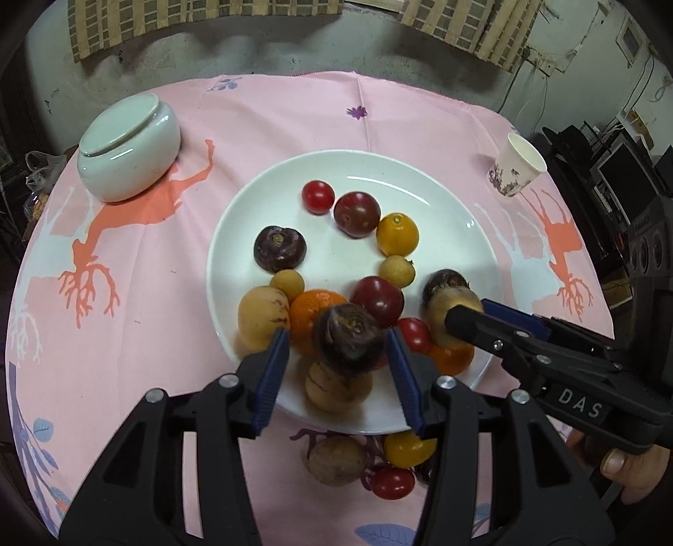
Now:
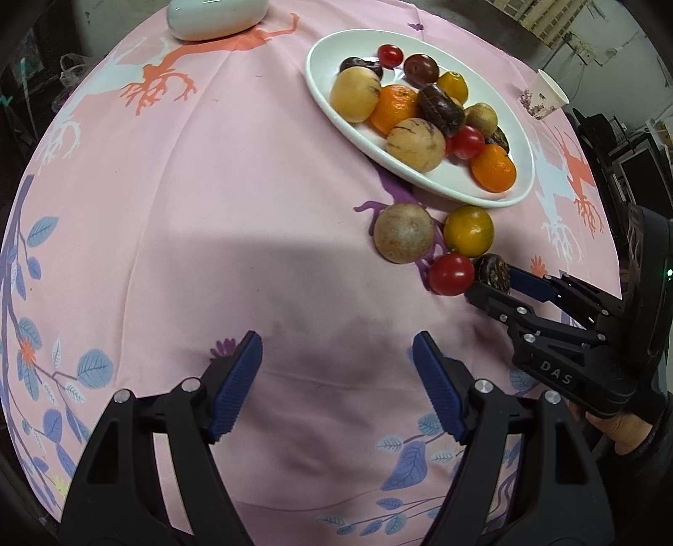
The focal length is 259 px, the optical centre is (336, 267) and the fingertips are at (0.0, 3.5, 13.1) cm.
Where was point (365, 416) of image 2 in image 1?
out of view
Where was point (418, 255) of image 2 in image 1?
[356, 477]
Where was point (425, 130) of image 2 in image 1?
[338, 384]
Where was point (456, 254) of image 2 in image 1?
[394, 471]
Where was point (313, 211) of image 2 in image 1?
[251, 446]
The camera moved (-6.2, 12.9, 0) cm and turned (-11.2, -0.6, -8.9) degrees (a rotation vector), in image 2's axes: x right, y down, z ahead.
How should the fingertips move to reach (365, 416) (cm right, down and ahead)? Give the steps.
In image 1: out of view, so can't triangulate
Depth by eye ≈ 14.6 cm
Right of the camera ≈ 1.9 cm
Down from the camera ≈ 9.6 cm
From the fingertips = (right, down, depth) - fingertips = (1.9, 9.6, 14.6) - (0.0, 3.5, 13.1) = (1.9, 6.1, 1.5) cm
Is that point where the fingertips would close? no
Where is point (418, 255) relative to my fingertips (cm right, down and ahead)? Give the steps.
In image 1: (356, 477)
Lens distortion: too large to triangulate
Depth by eye ≈ 16.0 cm
Right of the camera = (x - centre x) · depth / focal length = (418 - 336) · 16.0 / 259 = 5.1 cm
Down from the camera = (y - centre y) · depth / focal length = (255 - 267) · 16.0 / 259 = -0.7 cm
From the fingertips = (right, down, depth) - fingertips = (5.1, -0.7, 16.0) - (0.0, 3.5, 13.1) = (5.1, -4.2, 2.9) cm
Is that point where the fingertips would close? no
